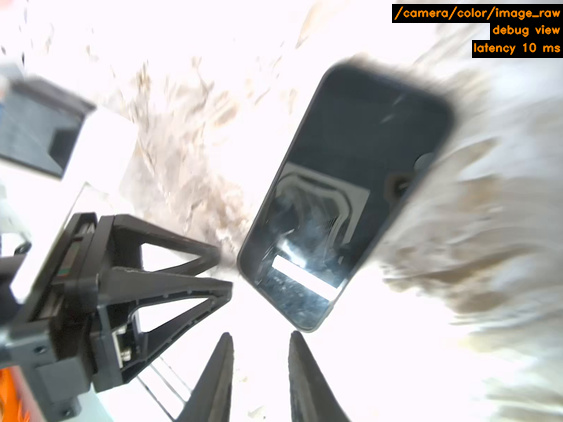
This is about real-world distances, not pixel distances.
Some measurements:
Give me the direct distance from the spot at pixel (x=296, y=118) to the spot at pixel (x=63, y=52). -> ~36.4 cm
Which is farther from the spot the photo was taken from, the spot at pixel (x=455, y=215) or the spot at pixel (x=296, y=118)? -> the spot at pixel (x=296, y=118)
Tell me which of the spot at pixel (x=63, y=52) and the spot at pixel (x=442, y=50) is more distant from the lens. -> the spot at pixel (x=63, y=52)
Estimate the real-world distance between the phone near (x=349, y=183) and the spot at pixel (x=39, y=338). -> ~16.6 cm
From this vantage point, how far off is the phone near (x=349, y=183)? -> ~15.0 cm
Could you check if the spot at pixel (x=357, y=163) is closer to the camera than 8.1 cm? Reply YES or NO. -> NO
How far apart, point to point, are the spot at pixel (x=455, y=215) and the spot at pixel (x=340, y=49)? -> ~11.0 cm
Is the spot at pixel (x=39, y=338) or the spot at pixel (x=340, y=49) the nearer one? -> the spot at pixel (x=39, y=338)
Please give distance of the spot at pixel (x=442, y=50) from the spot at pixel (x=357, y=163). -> ~6.5 cm
